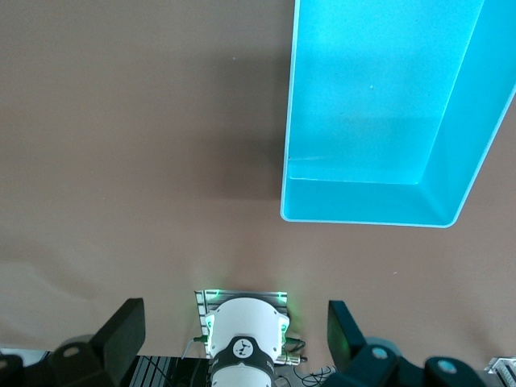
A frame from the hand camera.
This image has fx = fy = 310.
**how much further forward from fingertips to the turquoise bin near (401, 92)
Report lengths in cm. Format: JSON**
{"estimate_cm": 28.3}

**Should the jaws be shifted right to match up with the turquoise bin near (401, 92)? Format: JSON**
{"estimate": true}

